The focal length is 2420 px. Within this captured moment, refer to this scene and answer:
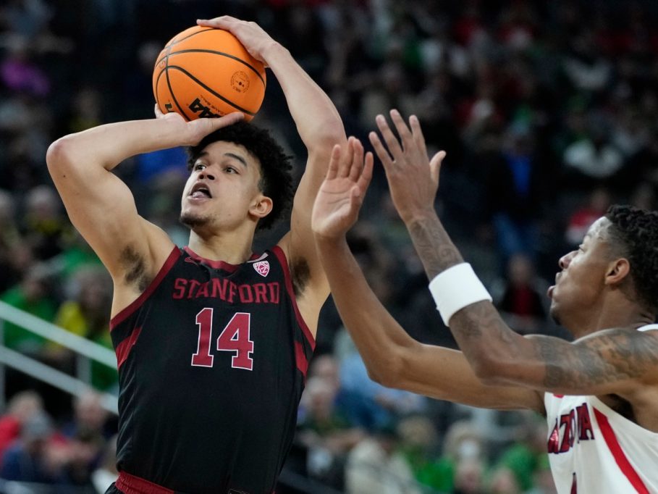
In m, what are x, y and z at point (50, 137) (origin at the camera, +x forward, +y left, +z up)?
(25.57, 2.95, 1.15)

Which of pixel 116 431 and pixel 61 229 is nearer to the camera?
pixel 116 431

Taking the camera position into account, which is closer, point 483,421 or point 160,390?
point 160,390

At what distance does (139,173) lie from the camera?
84.0 feet

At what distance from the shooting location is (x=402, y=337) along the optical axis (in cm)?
991

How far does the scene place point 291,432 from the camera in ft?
31.1

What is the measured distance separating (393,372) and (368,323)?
0.34m

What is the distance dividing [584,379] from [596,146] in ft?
77.0

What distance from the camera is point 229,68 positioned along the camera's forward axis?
10.1 m

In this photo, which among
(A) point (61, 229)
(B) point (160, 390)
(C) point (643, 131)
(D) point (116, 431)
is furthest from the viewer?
(C) point (643, 131)

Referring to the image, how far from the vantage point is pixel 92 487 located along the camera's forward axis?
1747cm

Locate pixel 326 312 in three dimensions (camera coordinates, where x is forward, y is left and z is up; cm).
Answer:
(2450, 2, -66)

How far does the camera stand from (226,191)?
32.6 ft

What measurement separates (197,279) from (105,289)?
11.3 metres

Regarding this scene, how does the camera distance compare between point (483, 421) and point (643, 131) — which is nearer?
point (483, 421)

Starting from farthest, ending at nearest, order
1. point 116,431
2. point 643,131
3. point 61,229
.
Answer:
point 643,131
point 61,229
point 116,431

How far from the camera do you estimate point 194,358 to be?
9.13 metres

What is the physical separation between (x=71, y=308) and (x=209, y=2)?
9.96 metres

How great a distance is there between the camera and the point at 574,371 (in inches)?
328

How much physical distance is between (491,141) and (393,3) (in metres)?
4.59

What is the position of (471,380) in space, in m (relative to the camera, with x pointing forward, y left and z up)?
(9.98, -0.59, -0.55)

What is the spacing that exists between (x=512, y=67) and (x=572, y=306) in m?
24.6

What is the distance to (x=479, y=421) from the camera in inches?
916
